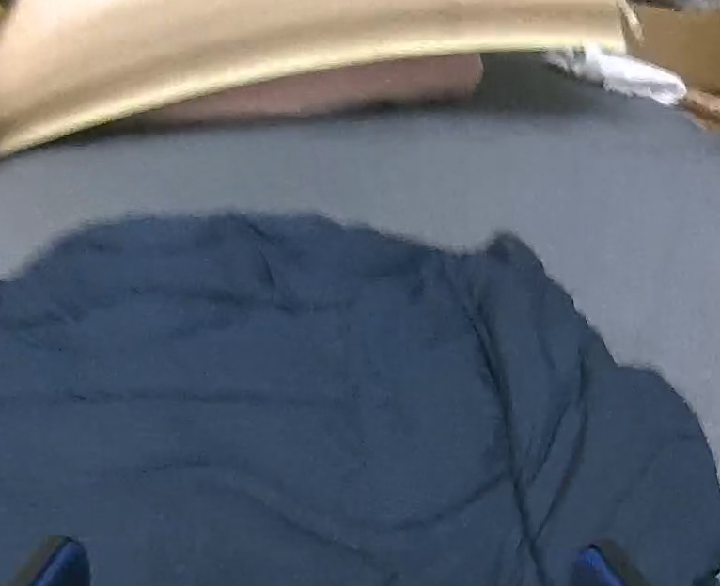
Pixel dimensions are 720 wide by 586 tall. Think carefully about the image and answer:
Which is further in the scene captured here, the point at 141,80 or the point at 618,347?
the point at 141,80

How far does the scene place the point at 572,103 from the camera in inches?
35.31

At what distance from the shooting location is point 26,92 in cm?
69.9

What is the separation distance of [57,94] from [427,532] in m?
0.771

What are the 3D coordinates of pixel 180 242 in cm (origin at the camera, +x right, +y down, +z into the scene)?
(-12.9, -3.9, 40.3)

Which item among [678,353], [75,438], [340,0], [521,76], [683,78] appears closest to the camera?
[75,438]

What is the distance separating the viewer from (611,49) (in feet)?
2.318

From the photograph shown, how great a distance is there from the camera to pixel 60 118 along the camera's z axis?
28.82 inches

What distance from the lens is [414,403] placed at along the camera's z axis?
289 millimetres

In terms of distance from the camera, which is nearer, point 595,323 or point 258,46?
point 595,323

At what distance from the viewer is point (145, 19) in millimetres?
667

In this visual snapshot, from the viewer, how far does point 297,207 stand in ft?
1.796

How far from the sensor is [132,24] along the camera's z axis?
2.197 ft

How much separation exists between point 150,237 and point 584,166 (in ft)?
1.626

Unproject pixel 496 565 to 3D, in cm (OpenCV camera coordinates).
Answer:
(5.7, 10.7, 20.8)

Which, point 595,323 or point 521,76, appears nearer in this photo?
point 595,323

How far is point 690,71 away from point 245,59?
1.229 m

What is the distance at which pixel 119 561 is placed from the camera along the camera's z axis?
8.01 inches

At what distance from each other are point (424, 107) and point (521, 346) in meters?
0.598

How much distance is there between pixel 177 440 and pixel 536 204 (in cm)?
42.1

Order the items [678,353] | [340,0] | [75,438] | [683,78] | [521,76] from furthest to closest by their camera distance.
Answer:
1. [683,78]
2. [521,76]
3. [340,0]
4. [678,353]
5. [75,438]

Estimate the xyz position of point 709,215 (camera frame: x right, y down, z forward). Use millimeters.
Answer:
(387, -98, 554)

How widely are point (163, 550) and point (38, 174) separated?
2.121 feet
